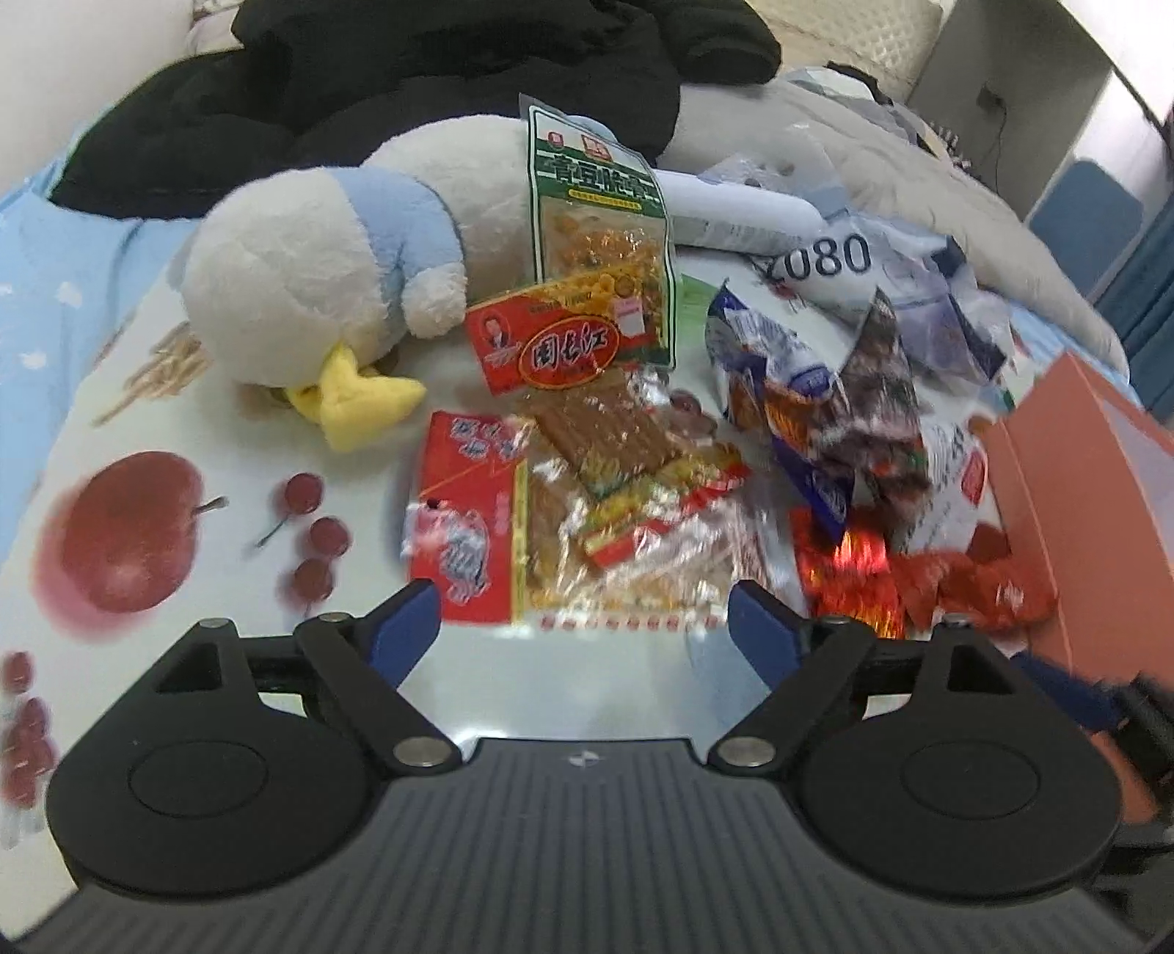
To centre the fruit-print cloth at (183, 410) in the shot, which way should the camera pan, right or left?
left
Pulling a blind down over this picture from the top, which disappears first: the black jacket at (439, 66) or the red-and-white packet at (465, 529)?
the black jacket
